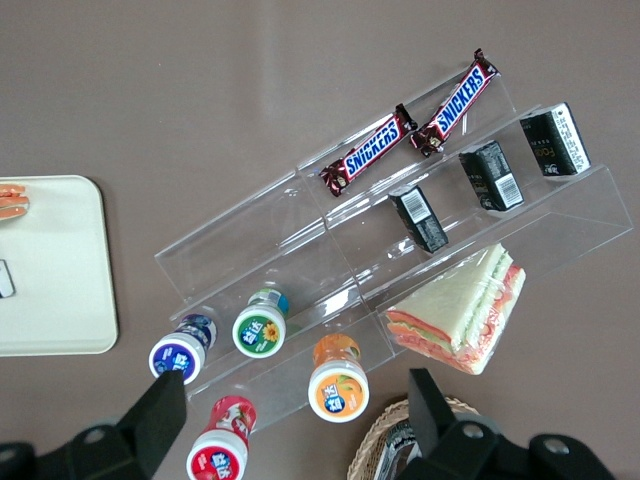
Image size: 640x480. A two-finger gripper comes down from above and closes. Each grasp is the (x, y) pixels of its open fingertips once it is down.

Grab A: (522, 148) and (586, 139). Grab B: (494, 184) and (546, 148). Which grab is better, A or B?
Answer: A

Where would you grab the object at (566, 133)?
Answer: [[528, 170], [581, 116]]

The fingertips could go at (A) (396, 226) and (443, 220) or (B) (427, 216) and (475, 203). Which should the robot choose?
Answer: A

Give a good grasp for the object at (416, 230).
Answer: [[396, 230], [436, 206]]

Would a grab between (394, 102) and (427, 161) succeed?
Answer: No

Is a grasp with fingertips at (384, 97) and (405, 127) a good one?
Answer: No

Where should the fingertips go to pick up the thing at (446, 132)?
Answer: [[372, 123], [395, 154]]

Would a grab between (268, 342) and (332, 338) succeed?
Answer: No

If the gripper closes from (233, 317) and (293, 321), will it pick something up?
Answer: Yes

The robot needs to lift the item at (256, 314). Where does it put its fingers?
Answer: [[232, 310], [294, 337]]

